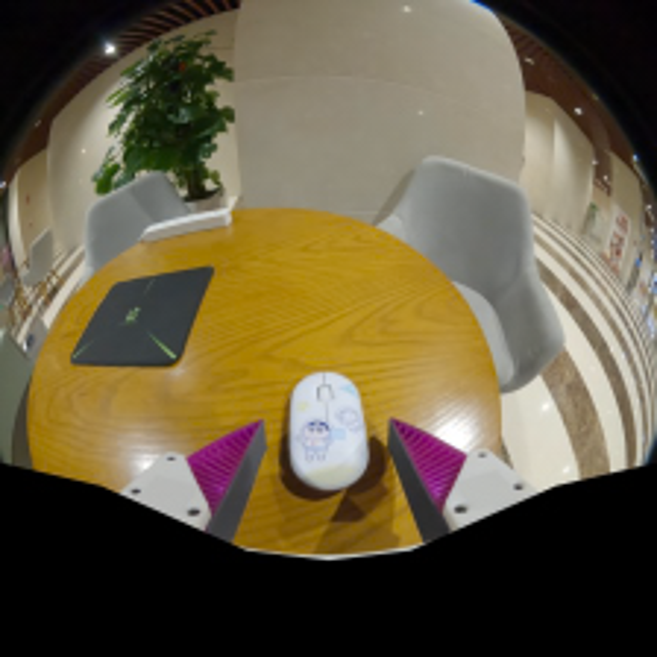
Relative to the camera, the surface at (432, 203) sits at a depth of 85 centimeters.
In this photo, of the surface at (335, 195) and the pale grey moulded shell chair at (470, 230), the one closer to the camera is the pale grey moulded shell chair at (470, 230).
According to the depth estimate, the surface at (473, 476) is 8 centimeters from the camera.
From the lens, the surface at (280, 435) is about 20 centimeters away.
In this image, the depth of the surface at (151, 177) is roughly 82 centimeters.
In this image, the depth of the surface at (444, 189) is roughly 81 centimeters.
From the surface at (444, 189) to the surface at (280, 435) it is 99 centimeters.
